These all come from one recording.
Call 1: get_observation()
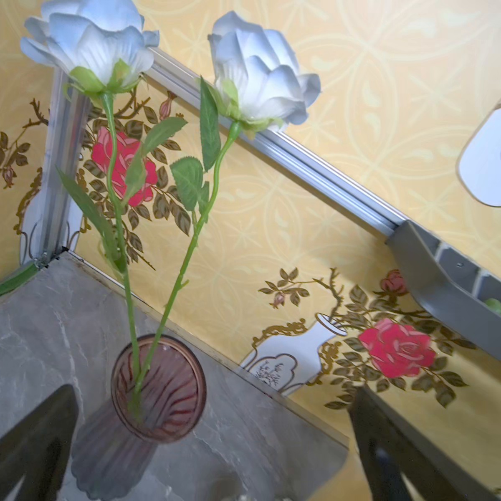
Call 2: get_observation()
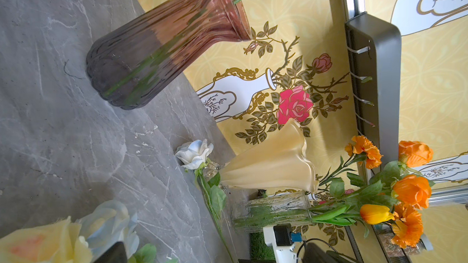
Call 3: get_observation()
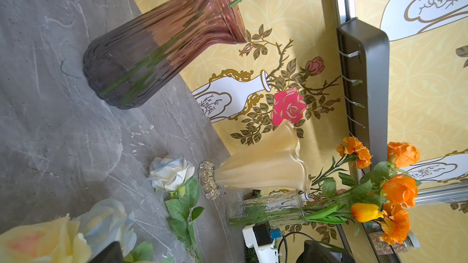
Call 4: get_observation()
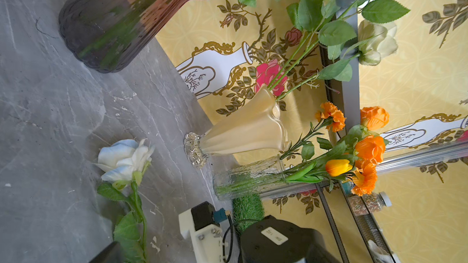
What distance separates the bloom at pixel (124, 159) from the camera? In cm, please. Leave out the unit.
23.9

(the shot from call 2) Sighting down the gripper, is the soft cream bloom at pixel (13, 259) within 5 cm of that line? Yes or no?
no

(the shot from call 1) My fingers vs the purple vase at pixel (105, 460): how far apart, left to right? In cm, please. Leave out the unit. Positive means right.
-11.9

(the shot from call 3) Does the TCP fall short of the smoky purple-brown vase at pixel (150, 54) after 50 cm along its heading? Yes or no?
no

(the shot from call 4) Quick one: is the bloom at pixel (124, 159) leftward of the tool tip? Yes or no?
yes

